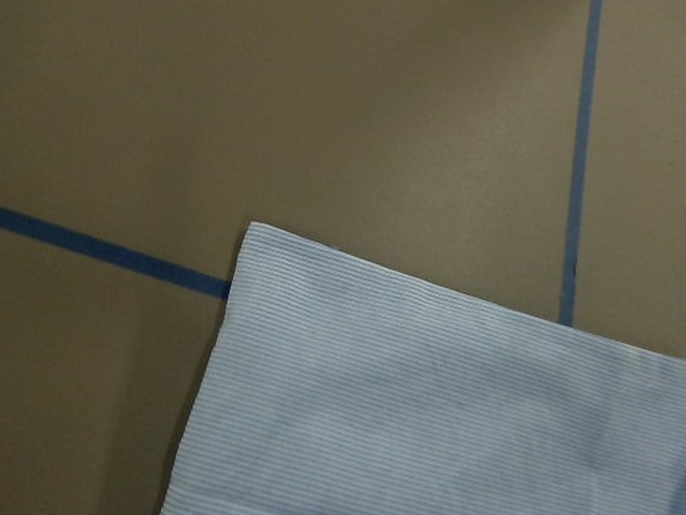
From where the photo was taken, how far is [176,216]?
0.993 ft

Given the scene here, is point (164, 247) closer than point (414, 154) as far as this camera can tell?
Yes

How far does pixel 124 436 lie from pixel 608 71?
39.7 cm

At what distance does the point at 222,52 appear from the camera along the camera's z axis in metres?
0.338

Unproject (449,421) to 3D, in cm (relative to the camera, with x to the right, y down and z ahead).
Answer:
(5.7, 8.8, 31.0)

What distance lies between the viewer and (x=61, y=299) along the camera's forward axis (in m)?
0.273

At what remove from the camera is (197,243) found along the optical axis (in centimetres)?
30.1

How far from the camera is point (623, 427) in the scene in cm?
34.1

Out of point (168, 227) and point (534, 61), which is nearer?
point (168, 227)

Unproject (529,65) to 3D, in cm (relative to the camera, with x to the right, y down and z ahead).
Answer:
(12.8, -13.2, 40.3)

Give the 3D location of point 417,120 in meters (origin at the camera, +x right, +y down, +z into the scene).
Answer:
(0.046, -0.085, 0.364)

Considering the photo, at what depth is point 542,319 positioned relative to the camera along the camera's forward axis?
349 millimetres

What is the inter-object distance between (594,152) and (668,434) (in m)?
0.186

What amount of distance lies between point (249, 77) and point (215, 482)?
0.223 meters

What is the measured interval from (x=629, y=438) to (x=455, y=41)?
27.1cm

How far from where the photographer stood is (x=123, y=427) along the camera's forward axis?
10.42 inches

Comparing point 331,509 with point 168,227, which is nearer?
point 331,509

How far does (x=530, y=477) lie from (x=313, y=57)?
0.272 m

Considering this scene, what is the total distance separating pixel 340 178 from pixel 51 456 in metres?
0.206

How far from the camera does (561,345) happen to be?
1.134 feet

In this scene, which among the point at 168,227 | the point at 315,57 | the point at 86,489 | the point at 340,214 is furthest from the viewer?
the point at 315,57

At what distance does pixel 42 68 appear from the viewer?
0.304 meters

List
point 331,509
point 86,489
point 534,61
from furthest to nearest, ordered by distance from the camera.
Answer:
point 534,61 → point 331,509 → point 86,489
